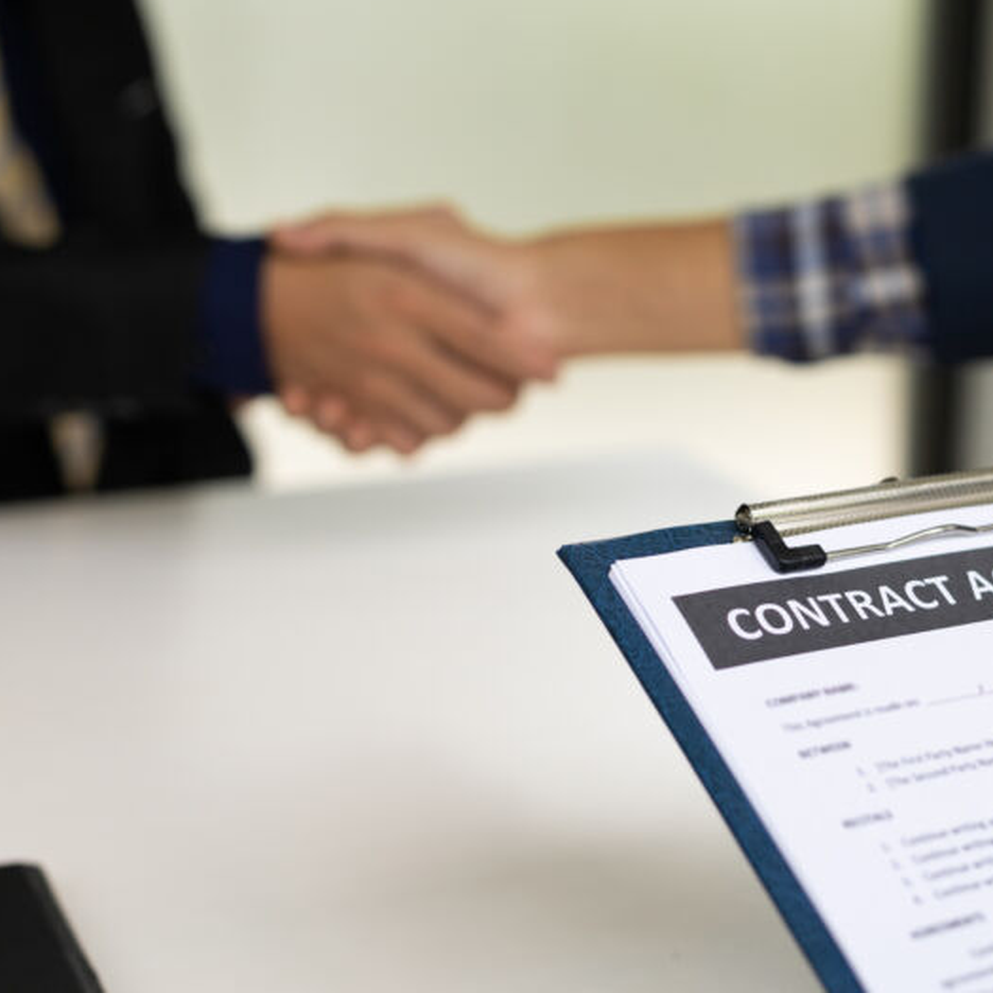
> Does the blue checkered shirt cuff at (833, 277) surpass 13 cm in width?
no
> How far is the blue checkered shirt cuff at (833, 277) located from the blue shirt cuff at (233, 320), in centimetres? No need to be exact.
33 cm
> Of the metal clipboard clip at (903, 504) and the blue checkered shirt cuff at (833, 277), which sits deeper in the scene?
the blue checkered shirt cuff
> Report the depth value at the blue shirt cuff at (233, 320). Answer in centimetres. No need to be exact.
125 cm
